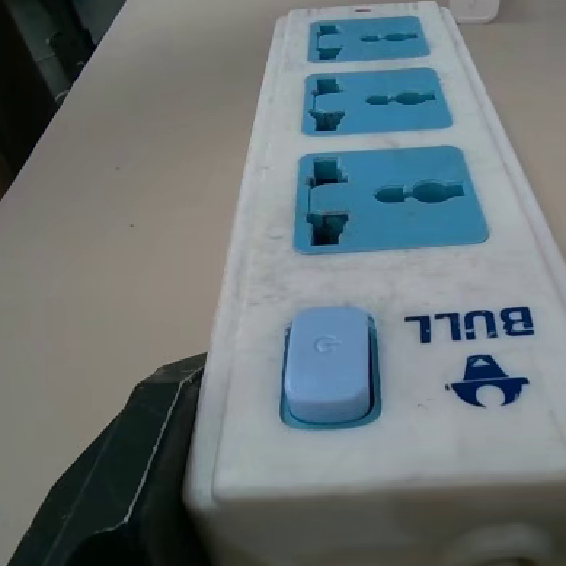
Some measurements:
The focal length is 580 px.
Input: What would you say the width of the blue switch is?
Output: Measured across, the blue switch comes to 1.1 centimeters.
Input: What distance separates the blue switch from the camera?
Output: The estimated depth of the blue switch from the camera is 7.1 centimeters.
